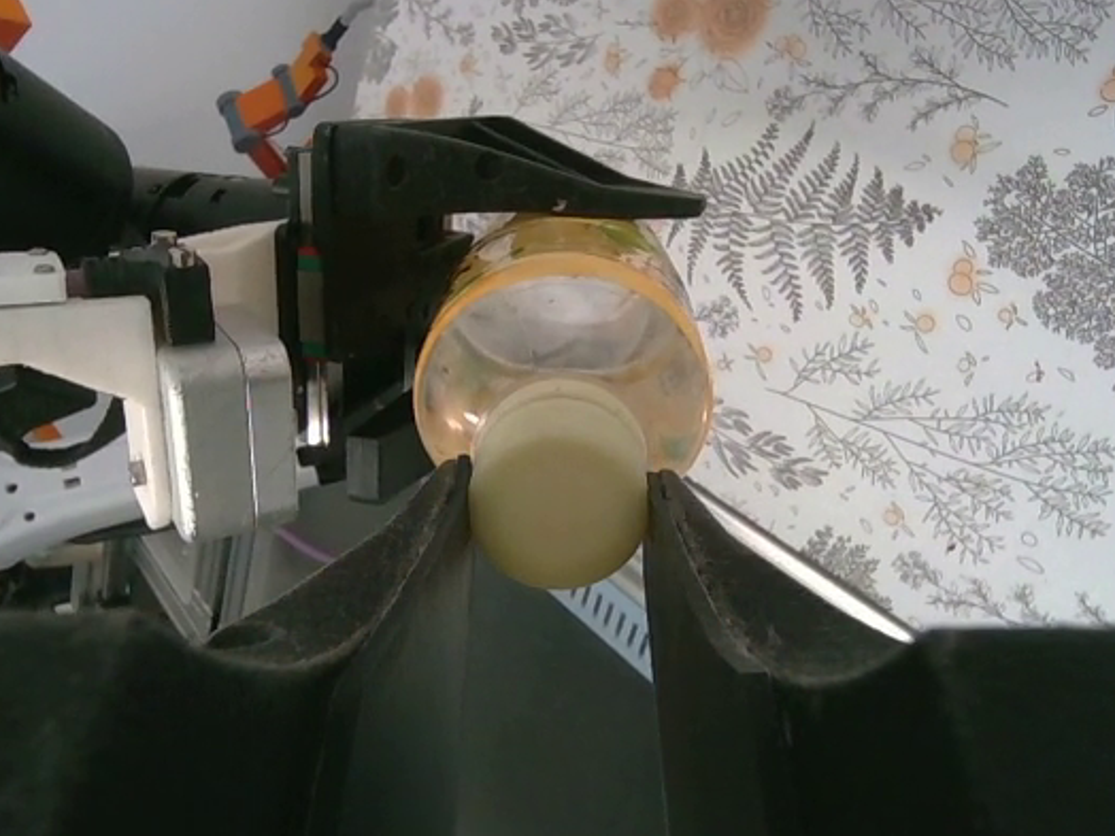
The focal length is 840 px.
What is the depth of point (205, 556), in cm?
101.3
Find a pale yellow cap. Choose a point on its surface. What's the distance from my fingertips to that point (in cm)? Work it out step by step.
Where the fingertips would meet: at (562, 479), depth ≈ 14.9 cm
Pale yellow cap: at (558, 471), depth ≈ 13.4 cm
Ahead = object depth − fingertip depth = 13.4 − 14.9 = -1.5 cm
Right of the fingertips ≈ 0.0 cm
Down from the fingertips ≈ -0.3 cm
Straight-line distance = √(ahead² + right² + down²) = √((-1.5)² + 0.0² + (-0.3)²) = 1.5 cm
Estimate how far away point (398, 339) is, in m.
0.241
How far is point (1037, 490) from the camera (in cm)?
36.5
